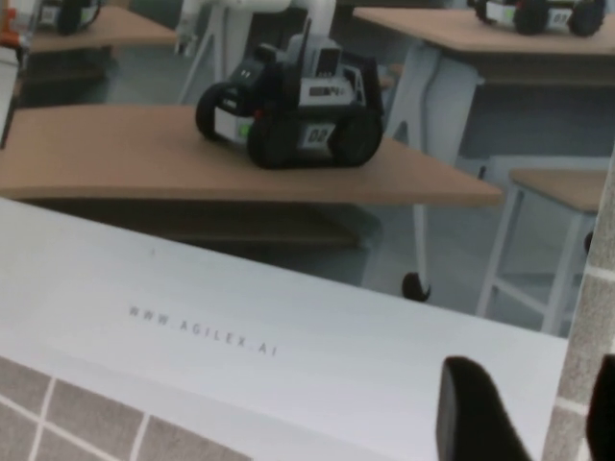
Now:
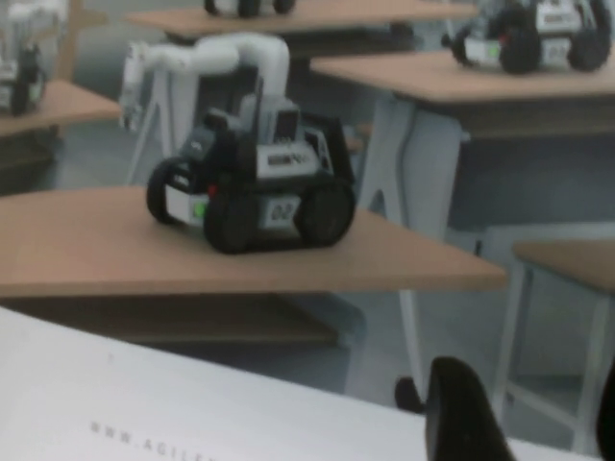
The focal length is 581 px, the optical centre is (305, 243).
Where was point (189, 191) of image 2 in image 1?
[237, 113]
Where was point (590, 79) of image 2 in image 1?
[585, 42]
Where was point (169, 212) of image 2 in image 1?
[216, 130]
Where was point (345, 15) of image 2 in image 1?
out of view
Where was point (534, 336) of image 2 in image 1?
[521, 246]
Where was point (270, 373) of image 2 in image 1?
[298, 268]
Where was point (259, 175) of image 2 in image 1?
[301, 103]
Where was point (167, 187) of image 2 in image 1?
[217, 109]
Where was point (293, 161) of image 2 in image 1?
[332, 93]
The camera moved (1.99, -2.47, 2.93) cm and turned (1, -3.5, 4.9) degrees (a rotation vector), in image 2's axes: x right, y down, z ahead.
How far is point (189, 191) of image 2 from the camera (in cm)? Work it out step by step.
Same point in image 1: (237, 113)
Lens distortion: small
Corrected for the turn = (237, 113) rotated by (-1, 3.5, -4.9) degrees = (263, 129)
Disparity in x = 263 - 189 = 74 px
Pixels from centre = 263 - 305 = -42 px
Depth = (focal length * move right - pixels from centre * move ahead) / disparity = (581 * 1.99 - (-42) * 2.93) / 74 = (1156.19 - (-123.06)) / 74 = 1279.25 / 74 = 17.3 cm
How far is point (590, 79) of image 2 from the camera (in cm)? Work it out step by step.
Same point in image 1: (585, 42)
Lens distortion: small
Corrected for the turn = (585, 42) rotated by (-1, 3.5, -4.9) degrees = (610, 22)
Disparity in y = 22 - 79 = -57 px
Pixels from centre = 22 - 243 = -221 px
Depth = (focal length * move down - pixels from centre * move ahead) / disparity = (581 * (-2.47) - (-221) * 2.93) / (-57) = (-1435.07 - (-647.53)) / (-57) = -787.54 / (-57) = 13.8 cm
